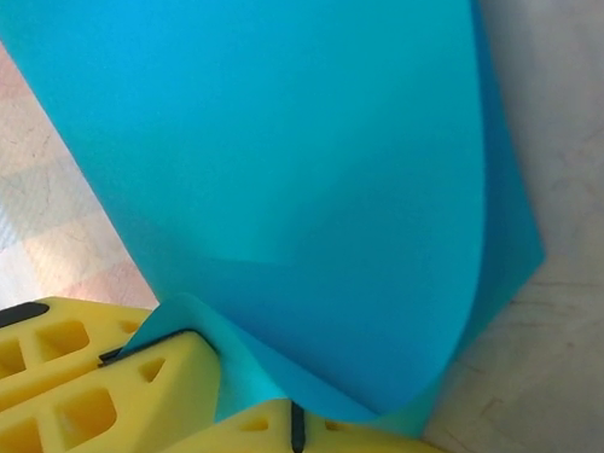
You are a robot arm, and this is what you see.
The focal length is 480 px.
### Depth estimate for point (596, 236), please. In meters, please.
0.043

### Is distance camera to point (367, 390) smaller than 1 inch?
No.

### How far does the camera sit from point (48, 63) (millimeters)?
100

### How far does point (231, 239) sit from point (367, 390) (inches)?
1.4

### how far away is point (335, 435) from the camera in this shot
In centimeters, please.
7.3

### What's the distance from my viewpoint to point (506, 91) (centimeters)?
4.4

